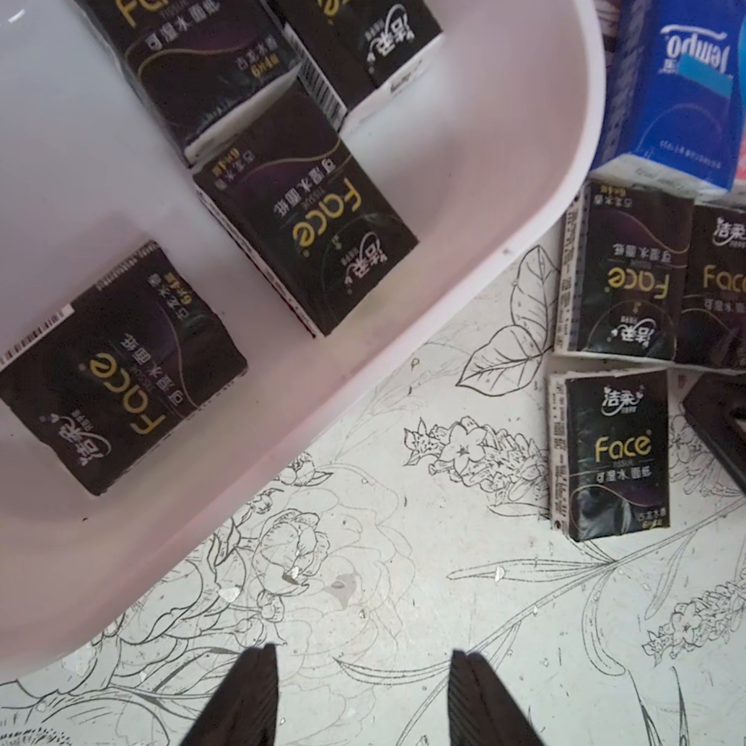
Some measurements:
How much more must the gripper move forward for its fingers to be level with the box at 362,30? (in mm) 132 millimeters more.
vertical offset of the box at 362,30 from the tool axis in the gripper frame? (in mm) The up/down move of the end effector in its own frame that lines it up with the box at 362,30 is 118 millimeters up.
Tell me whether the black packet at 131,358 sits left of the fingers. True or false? True.
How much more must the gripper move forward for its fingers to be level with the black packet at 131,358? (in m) Something like 0.076 meters.
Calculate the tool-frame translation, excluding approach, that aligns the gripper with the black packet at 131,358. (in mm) It's 71 millimeters to the left and 32 millimeters up in the gripper's frame.
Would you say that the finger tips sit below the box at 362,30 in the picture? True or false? True.
